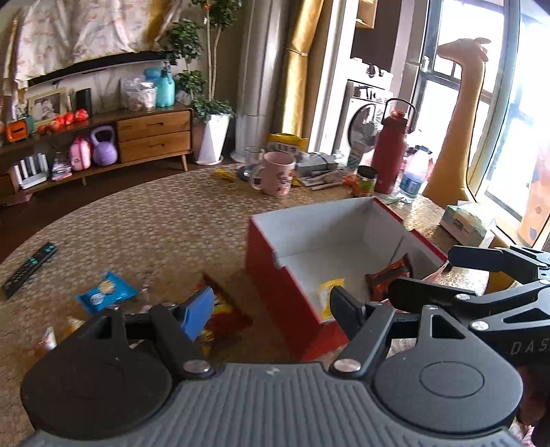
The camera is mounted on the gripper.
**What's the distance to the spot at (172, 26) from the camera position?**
1.225 metres

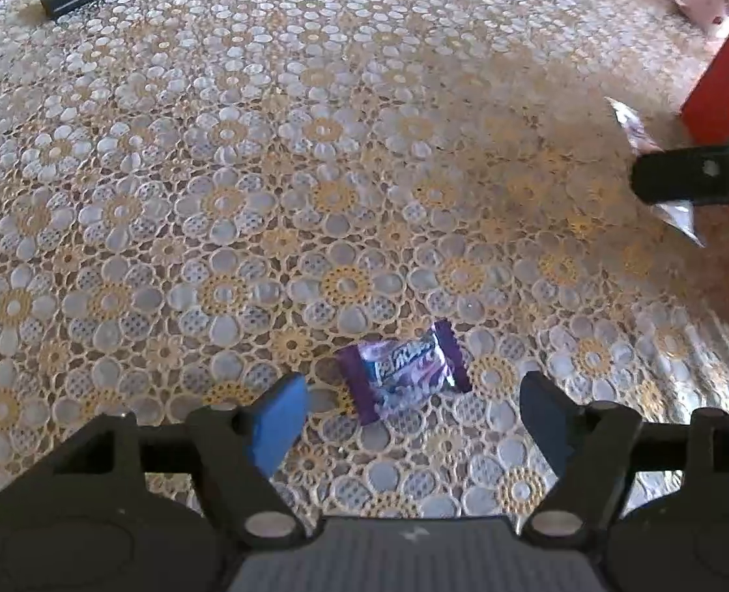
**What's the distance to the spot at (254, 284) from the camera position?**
0.195 metres

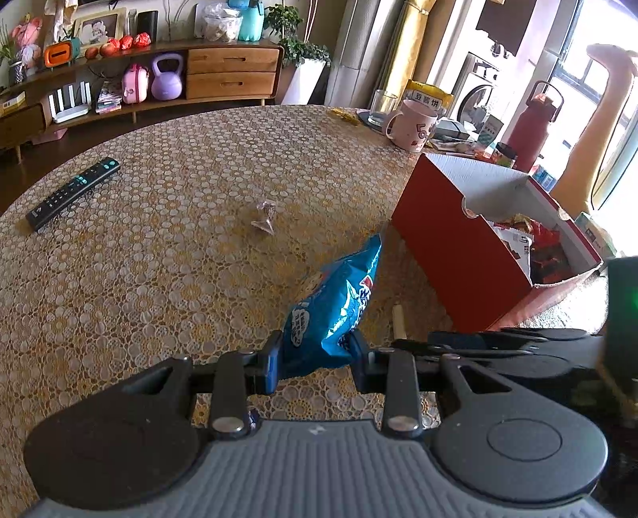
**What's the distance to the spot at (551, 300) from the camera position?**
0.304 metres

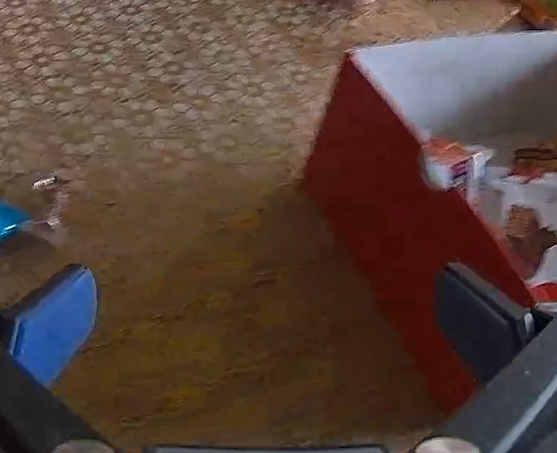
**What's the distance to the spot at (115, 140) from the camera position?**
0.430 metres

